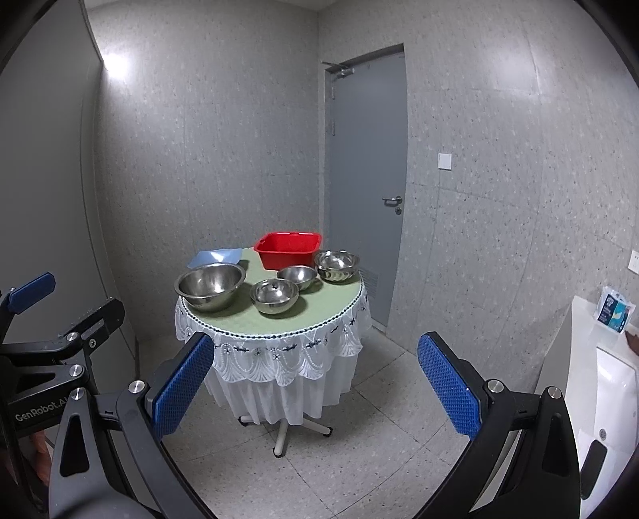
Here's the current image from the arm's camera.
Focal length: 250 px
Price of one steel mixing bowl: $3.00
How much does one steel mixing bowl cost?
One steel mixing bowl costs $3.00.
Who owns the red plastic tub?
Can't tell from the photo.
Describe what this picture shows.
A gripper with blue pads faces a small cloth-covered table holding metal bowls and plastic containers in a grey-walled room with a door and a sink.
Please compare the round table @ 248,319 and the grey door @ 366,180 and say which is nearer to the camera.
The round table.
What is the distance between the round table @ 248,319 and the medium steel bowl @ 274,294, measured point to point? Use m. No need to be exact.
Approx. 0.1 m.
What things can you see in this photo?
There are metal bowls, a red tub and a blue container on a table with a cloth, plus a door, a sink, a packet and black gripper fingers with blue pads.
